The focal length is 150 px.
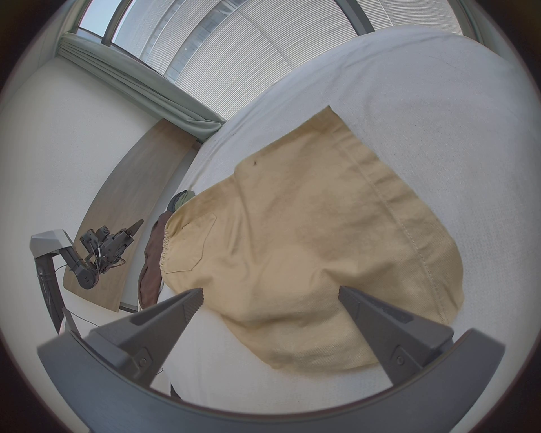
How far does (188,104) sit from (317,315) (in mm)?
1460

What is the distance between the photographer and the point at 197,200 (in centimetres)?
29.7

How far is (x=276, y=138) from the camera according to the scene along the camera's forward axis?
0.274 meters

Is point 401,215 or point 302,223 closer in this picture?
point 401,215

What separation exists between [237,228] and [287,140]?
0.142 metres

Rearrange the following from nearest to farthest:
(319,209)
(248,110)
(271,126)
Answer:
(319,209)
(271,126)
(248,110)

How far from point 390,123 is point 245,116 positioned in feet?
2.336

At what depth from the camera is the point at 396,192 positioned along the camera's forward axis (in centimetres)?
9.3

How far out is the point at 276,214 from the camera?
170mm

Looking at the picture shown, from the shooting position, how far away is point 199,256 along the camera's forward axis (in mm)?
218

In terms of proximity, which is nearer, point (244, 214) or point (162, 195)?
point (244, 214)

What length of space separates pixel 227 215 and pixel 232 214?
0.048 ft

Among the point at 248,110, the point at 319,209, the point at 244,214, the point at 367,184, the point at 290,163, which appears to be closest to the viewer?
the point at 367,184

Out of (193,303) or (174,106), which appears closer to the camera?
(193,303)

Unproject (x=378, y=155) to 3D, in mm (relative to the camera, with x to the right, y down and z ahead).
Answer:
(109, -61, 118)

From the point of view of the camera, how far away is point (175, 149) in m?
1.044

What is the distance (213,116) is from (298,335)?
4.696 ft

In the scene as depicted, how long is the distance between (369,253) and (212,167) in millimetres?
556

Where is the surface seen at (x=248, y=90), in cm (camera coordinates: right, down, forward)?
(-16.9, -99.4, 92.3)

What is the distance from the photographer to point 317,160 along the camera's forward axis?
6.23 inches

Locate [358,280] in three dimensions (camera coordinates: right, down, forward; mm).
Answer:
(64, 45, 90)

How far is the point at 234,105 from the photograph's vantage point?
1.026 meters

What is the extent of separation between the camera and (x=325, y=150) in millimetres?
155
